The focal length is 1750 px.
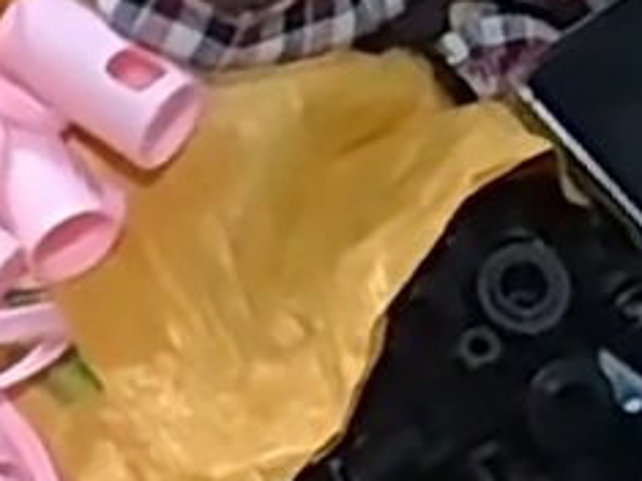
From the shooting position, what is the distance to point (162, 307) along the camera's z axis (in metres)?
0.534

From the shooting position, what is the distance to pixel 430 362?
1.774 ft

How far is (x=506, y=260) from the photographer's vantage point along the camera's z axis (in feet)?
1.789

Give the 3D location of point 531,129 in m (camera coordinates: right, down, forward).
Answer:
(0.067, -0.035, 0.567)

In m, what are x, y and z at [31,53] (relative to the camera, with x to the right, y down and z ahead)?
(-0.088, -0.057, 0.525)

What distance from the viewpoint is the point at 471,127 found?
0.554 m

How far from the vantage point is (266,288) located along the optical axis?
53.3 centimetres

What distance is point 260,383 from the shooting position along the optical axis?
51.6 cm

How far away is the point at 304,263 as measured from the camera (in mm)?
537

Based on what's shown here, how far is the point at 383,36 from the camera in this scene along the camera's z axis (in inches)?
23.19

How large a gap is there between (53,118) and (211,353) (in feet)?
0.282

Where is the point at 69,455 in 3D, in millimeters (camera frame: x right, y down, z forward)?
(-73, 62, 508)

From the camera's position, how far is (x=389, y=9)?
22.09 inches

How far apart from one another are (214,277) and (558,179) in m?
0.119

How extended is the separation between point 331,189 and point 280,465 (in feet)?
0.356
